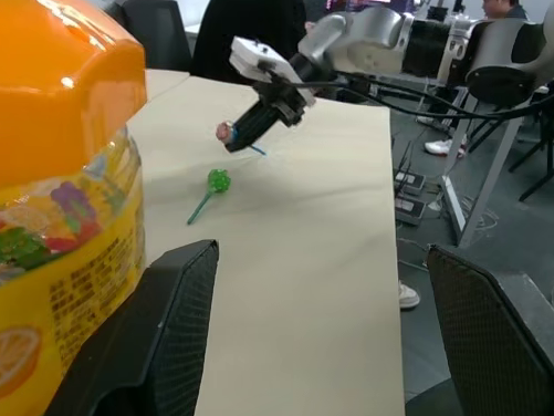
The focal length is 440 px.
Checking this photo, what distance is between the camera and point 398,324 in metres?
0.334

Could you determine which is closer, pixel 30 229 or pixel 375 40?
pixel 30 229

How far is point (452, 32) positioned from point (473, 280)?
0.411m

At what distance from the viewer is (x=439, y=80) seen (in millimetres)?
436

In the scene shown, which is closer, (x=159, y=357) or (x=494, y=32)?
(x=159, y=357)

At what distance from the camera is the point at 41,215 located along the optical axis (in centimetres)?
9.3

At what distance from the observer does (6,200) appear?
8.5 centimetres

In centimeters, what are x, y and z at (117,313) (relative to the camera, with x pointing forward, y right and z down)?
(7.0, -2.5, 1.7)

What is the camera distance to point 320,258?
1.310ft

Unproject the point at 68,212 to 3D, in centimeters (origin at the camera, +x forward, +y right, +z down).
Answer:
(9.9, -4.7, 0.1)

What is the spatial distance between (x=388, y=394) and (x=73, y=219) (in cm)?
24.1

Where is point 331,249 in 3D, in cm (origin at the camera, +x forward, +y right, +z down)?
(41.3, 5.1, 4.0)

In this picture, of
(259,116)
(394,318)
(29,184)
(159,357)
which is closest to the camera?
(159,357)

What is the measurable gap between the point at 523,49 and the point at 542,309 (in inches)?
15.62

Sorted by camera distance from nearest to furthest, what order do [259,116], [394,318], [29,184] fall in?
[29,184] → [394,318] → [259,116]

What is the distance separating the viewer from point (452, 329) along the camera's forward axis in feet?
0.284

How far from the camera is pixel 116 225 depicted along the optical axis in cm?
11.7

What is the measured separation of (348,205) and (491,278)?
42.5cm

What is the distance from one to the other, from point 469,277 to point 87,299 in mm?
89

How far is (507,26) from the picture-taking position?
39.8 cm

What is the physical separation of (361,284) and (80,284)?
0.297 m

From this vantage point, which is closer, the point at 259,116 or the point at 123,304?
the point at 123,304

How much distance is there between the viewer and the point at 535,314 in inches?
2.56
